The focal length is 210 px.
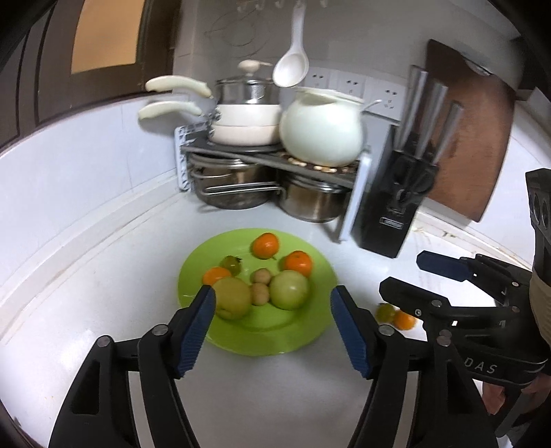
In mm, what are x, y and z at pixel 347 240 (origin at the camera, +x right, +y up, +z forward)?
(145, -13, 397)

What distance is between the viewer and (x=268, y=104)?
365mm

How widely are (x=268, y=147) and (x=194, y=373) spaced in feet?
1.254

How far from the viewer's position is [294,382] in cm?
18.6

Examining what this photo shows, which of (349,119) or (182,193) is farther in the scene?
(182,193)

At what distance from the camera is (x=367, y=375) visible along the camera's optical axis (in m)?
0.060

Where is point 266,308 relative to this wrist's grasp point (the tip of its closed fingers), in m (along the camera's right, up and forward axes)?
(-0.009, -0.059, 0.127)

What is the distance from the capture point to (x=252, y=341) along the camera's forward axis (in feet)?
0.688

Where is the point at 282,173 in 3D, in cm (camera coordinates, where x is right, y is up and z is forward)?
(1.9, 12.4, 42.4)

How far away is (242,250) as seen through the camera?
33.8 cm

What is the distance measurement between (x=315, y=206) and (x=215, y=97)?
0.312 metres

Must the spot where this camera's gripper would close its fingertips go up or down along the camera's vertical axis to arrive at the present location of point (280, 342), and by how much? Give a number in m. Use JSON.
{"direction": "down", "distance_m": 0.084}

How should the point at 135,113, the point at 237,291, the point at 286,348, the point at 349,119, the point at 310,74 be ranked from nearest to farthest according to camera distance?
the point at 286,348 → the point at 237,291 → the point at 349,119 → the point at 135,113 → the point at 310,74

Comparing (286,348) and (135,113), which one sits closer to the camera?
(286,348)

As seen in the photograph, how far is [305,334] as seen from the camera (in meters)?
0.220

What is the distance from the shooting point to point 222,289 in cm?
22.4

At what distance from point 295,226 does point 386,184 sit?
19.2 cm

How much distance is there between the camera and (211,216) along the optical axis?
0.420 m

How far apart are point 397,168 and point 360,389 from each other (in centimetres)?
30.3

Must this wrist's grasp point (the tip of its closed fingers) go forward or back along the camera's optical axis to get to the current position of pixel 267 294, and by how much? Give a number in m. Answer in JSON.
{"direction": "forward", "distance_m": 0.124}

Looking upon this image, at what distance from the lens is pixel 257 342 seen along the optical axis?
209 millimetres

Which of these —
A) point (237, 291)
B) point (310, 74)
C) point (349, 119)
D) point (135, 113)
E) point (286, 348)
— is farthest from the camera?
point (310, 74)

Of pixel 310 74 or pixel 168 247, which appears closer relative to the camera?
pixel 168 247

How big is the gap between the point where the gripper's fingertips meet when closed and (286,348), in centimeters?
11.4

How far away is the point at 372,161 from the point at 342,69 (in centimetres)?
24.1

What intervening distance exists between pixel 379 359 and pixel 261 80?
0.450 meters

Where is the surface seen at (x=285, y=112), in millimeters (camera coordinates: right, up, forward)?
(20, 203, 314)
